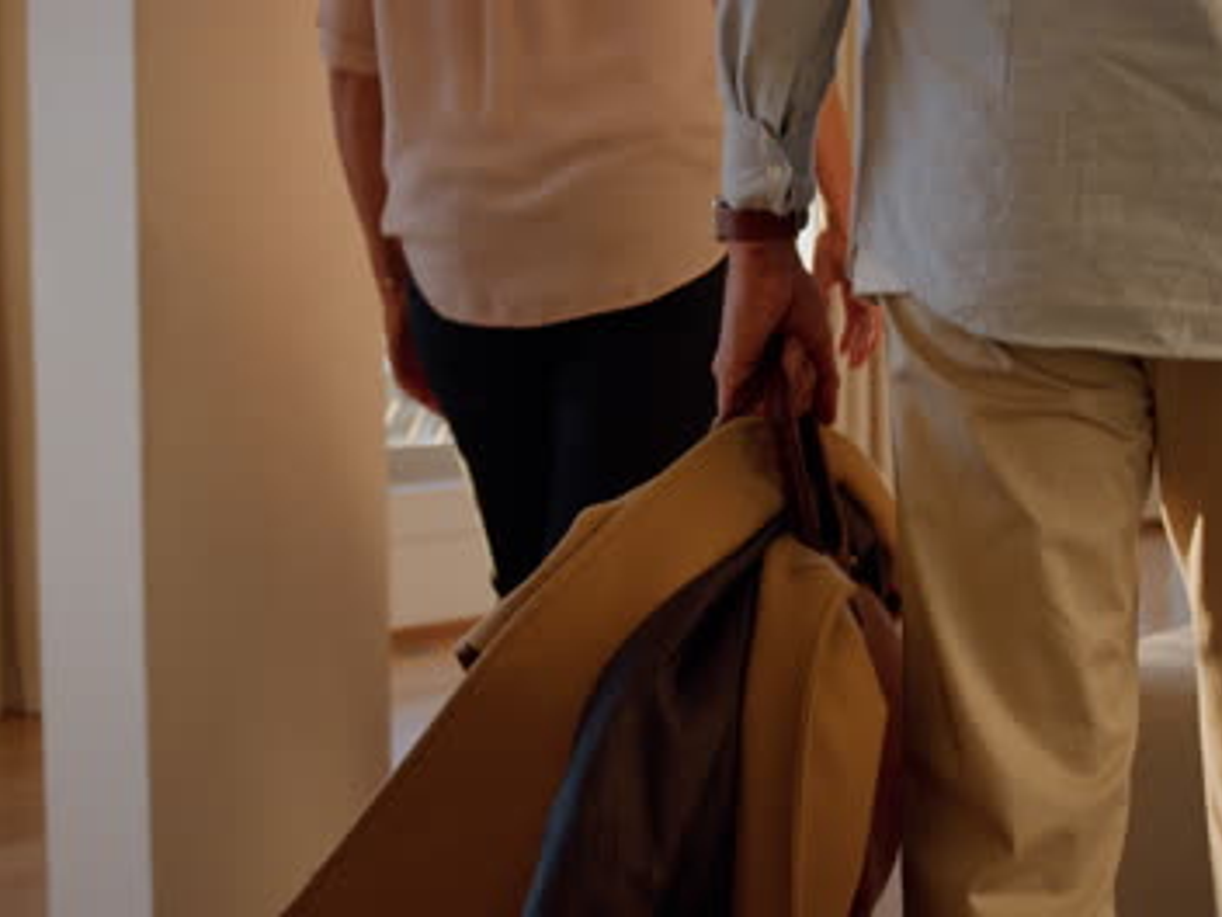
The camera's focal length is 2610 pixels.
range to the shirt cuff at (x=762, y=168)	265.3 centimetres
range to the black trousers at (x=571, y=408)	312.6 centimetres
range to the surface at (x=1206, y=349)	240.4 centimetres
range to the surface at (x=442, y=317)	321.0 centimetres
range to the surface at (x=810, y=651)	256.2 centimetres
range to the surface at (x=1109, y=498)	249.8 centimetres
